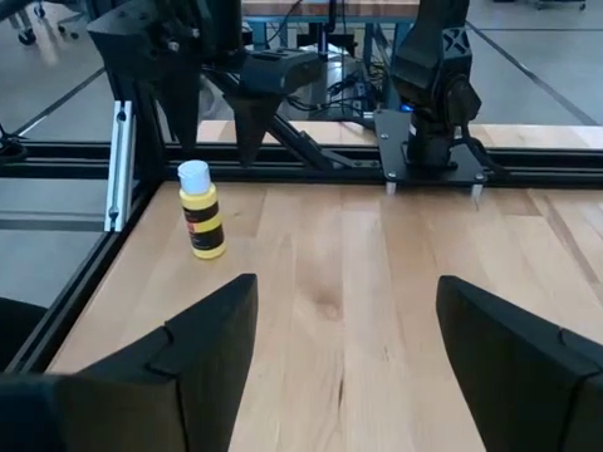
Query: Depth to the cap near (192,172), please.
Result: approx. 36.8 cm
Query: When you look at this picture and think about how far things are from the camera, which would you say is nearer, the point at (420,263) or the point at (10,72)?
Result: the point at (420,263)
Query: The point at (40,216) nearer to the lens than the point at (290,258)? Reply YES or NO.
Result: NO
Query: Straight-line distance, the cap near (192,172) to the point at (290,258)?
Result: approx. 13.0 cm
